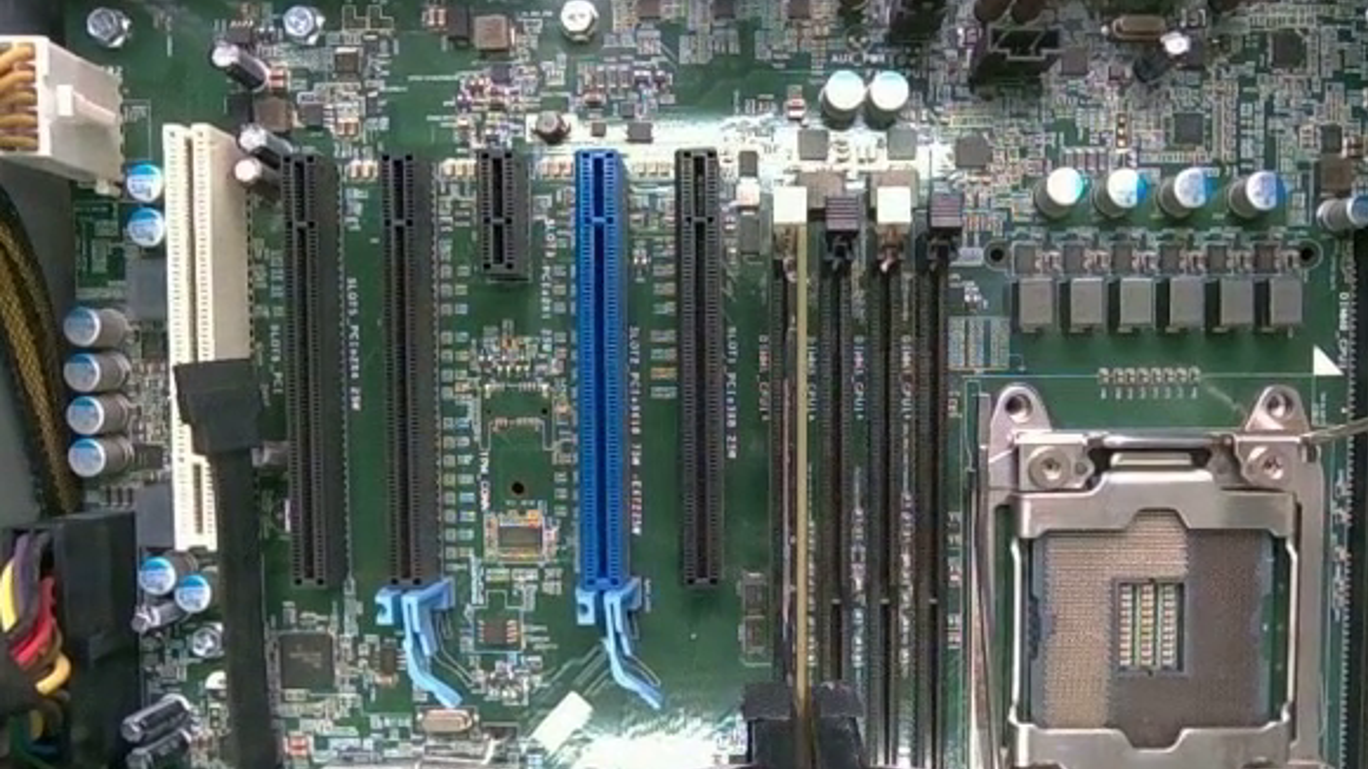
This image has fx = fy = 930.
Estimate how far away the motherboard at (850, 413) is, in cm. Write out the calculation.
Physical span ≈ 27.1 cm
Edge pixels: (76, 458), (1355, 384)
Span in pixels = sqrt((1355 - 76)^2 + (458 - 384)^2) = 1281 px
Distance = focal length * physical span / span in pixels = 930 * 27.1 / 1281 = 19.7 cm
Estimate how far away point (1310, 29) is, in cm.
19.6
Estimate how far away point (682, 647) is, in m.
0.200
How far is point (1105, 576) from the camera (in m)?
0.197
